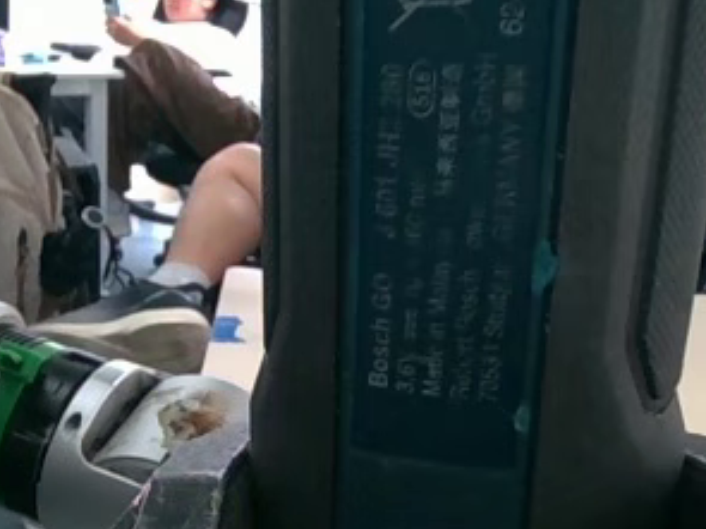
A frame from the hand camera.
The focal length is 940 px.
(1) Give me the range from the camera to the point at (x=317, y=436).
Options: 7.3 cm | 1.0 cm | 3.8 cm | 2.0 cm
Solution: 7.3 cm
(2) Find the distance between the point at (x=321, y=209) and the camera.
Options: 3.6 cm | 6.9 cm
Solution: 6.9 cm
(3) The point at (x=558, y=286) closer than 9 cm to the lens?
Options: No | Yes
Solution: Yes
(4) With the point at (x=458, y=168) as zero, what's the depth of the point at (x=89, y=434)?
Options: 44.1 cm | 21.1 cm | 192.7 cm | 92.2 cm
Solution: 21.1 cm
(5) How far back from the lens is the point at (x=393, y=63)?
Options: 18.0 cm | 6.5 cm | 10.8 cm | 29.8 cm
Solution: 6.5 cm
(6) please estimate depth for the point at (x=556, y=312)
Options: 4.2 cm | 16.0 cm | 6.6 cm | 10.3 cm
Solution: 6.6 cm
